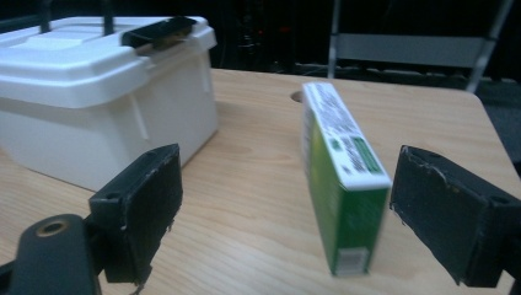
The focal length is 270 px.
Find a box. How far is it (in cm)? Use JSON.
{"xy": [348, 178], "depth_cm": 14.6}
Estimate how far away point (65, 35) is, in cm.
26.3
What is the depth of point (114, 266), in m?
0.066
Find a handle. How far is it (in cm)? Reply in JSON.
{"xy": [107, 12], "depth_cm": 25.2}
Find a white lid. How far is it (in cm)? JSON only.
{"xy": [69, 69], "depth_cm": 17.6}
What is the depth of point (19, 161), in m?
0.319
